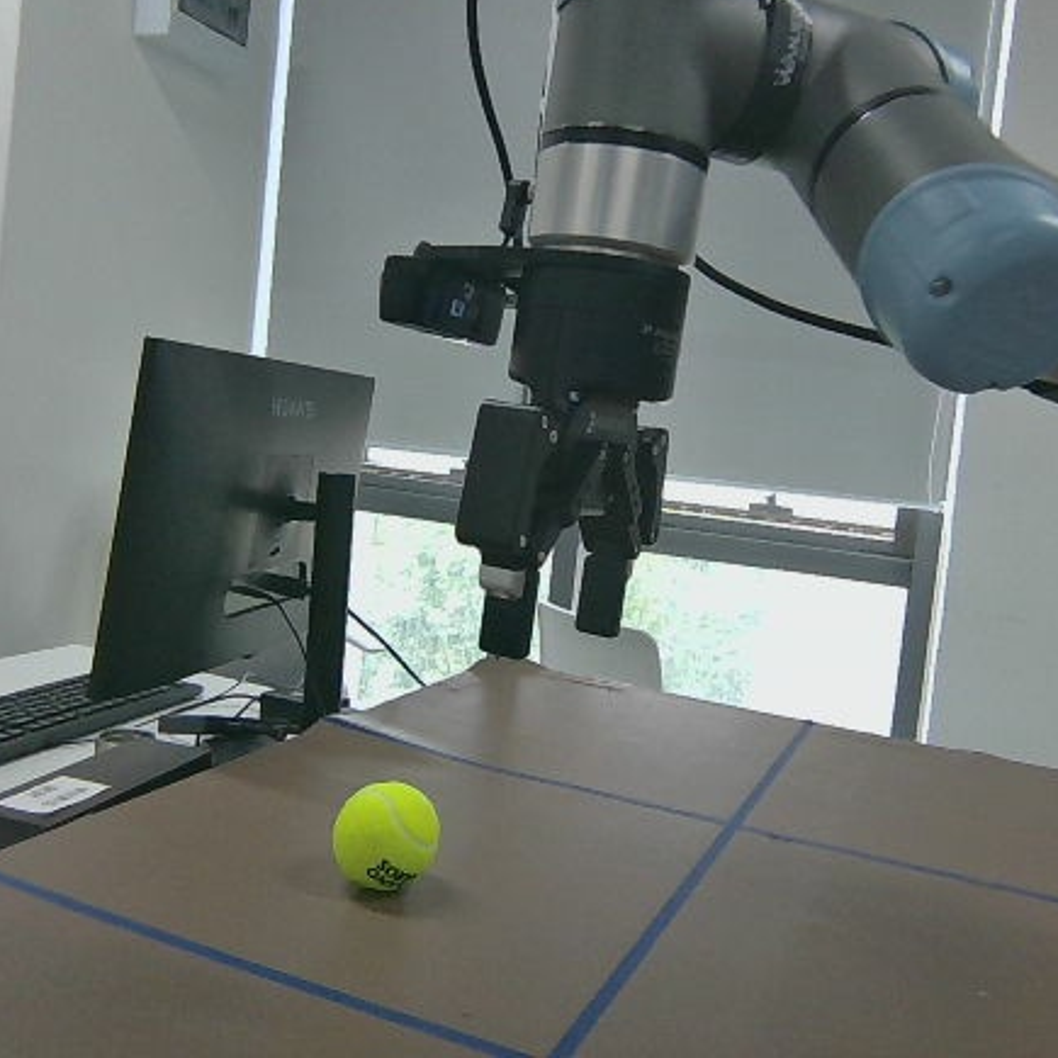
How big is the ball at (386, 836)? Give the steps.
Actual span ≈ 6.7 cm
Endpoints: (386, 781), (386, 891)
Apparent span = 891 − 781 = 110 px
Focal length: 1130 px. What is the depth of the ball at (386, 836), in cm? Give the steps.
Depth = focal length × actual span ÷ apparent span = 1130 × 6.7 ÷ 110 = 68.8 cm
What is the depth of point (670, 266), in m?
0.48
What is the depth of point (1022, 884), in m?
0.86
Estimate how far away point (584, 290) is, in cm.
47.5
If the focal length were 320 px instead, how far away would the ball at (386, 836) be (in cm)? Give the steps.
Depth = focal length × actual span ÷ apparent span = 320 × 6.7 ÷ 110 = 19.5 cm
